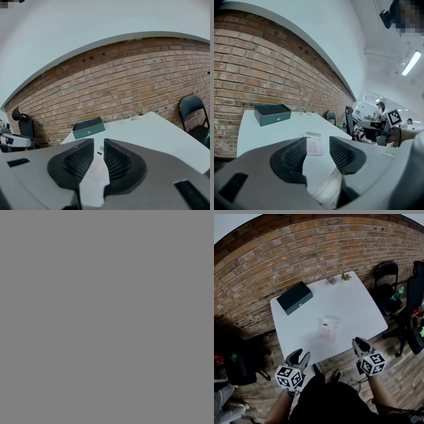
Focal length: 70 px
How long would a straight line from the calculator at <100, 150> to the point at <139, 87> be? Roughly is fine. Write numbers in words.
Answer:
sixty centimetres
How long would a straight line from the point at <130, 113> to the point at <68, 86> be? Roughly is fine. Write numbers in words.
Answer:
sixty-six centimetres
How long would a straight line from the point at <155, 100> to the point at <143, 122> be? Roughly is fine. Write numbers in words.
Answer:
twenty-nine centimetres
How long would a straight line from the point at <47, 104> to the point at <43, 44> be? Roughly is fine. Write numbers in words.
Answer:
sixty-seven centimetres
